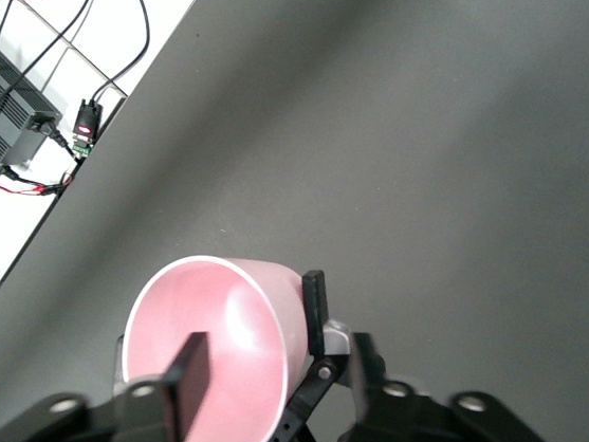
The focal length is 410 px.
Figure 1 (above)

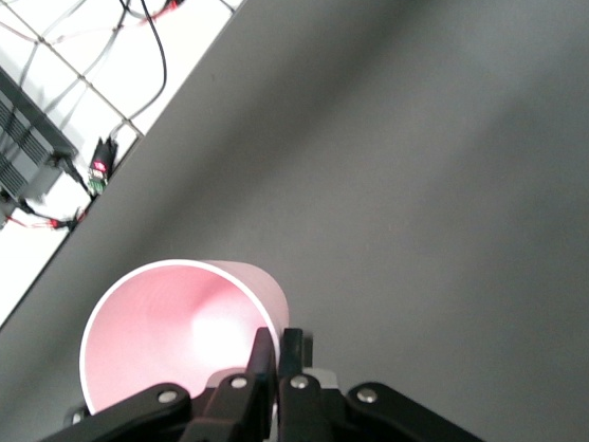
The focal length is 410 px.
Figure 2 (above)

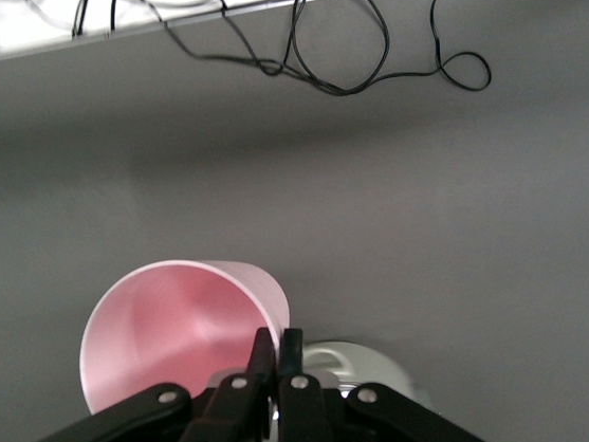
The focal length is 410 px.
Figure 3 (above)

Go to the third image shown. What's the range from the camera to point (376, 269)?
Roughly 23.0 inches
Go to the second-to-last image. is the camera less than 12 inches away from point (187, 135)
No
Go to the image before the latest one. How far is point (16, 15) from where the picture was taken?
Roughly 26.2 inches
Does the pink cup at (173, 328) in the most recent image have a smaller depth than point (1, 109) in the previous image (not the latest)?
Yes
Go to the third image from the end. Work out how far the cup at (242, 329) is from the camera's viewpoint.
Roughly 8.7 inches
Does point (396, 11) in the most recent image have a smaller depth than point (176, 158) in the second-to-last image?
Yes
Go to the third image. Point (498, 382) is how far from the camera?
Roughly 23.5 inches
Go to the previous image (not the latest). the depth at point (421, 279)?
Roughly 22.6 inches
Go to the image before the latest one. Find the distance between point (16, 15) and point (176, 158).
Roughly 14.4 inches
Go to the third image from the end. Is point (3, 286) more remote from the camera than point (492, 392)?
Yes
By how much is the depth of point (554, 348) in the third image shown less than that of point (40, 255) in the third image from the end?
5.1 inches
